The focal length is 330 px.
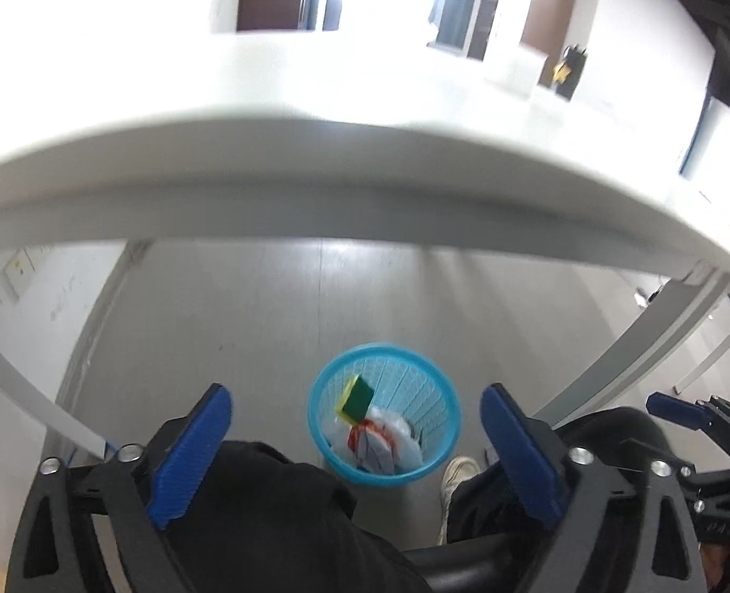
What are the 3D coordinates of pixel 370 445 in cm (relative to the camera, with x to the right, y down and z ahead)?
(1.2, 27.0, 54.9)

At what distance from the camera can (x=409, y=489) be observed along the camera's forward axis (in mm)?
669

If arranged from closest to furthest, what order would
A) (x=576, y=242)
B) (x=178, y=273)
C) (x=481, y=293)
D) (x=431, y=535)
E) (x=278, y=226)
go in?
1. (x=278, y=226)
2. (x=576, y=242)
3. (x=431, y=535)
4. (x=178, y=273)
5. (x=481, y=293)

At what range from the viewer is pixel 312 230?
128 millimetres

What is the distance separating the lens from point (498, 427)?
9.7 cm

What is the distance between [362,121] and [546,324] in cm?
125.4

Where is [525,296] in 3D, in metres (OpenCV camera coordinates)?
(0.652, -0.001, 1.209)

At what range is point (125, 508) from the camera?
0.04 meters

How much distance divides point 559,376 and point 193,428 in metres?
1.16

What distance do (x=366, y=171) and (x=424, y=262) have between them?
3.809ft

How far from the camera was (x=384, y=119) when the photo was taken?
0.09 metres

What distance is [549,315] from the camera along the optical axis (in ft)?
3.80

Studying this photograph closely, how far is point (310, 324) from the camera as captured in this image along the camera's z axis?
95.5 cm

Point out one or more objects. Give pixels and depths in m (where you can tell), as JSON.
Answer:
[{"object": "light blue mesh wastebasket", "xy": [425, 401]}, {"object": "white table", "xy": [297, 161], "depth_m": 0.099}, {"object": "white shoe", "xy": [457, 471], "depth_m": 0.663}]

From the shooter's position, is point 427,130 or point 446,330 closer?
point 427,130

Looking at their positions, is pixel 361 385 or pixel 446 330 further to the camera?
pixel 446 330

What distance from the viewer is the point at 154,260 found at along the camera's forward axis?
1022mm

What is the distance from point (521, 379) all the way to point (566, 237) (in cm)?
92.6
